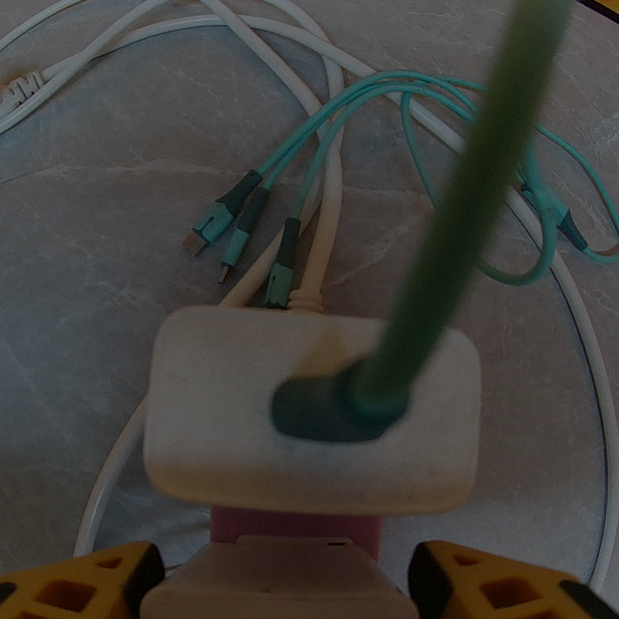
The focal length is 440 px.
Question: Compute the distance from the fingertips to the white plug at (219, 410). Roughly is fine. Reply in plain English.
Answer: The white plug at (219, 410) is 5 cm away.

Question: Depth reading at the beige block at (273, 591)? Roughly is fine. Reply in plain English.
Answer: That's 6 cm.

